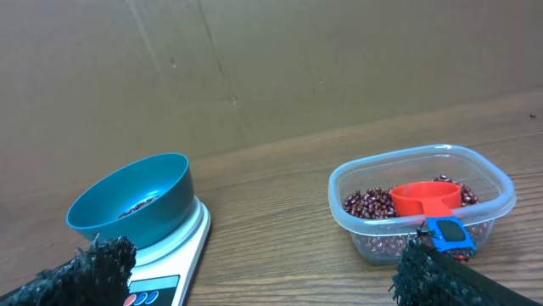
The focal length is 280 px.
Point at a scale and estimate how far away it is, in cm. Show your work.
Pixel: (166, 260)
Opposite edges: (147, 246), (197, 264)
Size in the image = sqrt((197 - 147)^2 + (264 - 246)^2) = 53 px
True size ≈ 6.9 cm
Distance from the camera = focal length * true size / size in the image = 280 * 6.9 / 53 = 36.5 cm
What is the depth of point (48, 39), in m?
0.588
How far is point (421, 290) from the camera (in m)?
0.086
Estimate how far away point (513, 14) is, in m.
0.480
